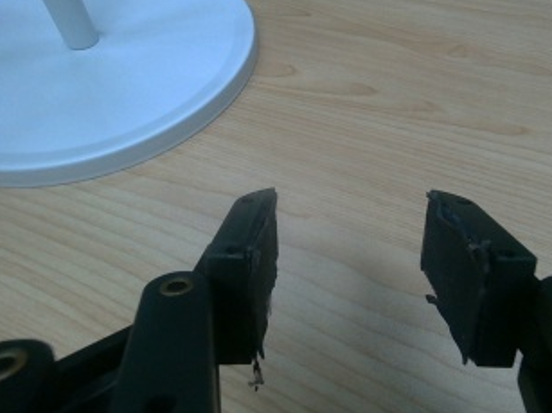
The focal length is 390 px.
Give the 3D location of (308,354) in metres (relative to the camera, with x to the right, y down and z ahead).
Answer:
(0.012, 0.054, 0.140)

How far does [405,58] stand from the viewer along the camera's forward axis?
9.26 inches

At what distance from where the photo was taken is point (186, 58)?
0.761ft

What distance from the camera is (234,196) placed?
0.602 ft

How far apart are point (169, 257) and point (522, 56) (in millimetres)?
237

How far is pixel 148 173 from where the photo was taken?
0.20 metres

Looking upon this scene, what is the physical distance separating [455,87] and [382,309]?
0.14 metres

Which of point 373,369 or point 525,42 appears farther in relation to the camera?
point 525,42

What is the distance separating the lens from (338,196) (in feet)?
0.59

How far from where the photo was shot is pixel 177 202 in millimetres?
184

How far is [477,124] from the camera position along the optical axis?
19.9 cm

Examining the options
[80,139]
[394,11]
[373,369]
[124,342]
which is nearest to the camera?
[124,342]

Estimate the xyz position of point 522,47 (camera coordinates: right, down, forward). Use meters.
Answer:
(0.158, -0.102, 0.235)

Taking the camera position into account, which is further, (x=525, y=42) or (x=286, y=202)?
(x=525, y=42)

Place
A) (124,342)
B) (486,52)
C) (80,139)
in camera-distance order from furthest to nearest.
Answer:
1. (486,52)
2. (80,139)
3. (124,342)

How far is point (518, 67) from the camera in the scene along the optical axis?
22.4cm

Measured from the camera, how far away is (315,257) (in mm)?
162

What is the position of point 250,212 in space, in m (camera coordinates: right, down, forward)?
(-0.006, 0.001, 0.091)

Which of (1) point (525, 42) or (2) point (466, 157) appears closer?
(2) point (466, 157)

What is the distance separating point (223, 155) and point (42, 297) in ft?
0.32

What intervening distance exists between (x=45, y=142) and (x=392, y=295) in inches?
6.99

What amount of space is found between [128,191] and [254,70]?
0.10 metres

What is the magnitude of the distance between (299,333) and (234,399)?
3.1 centimetres
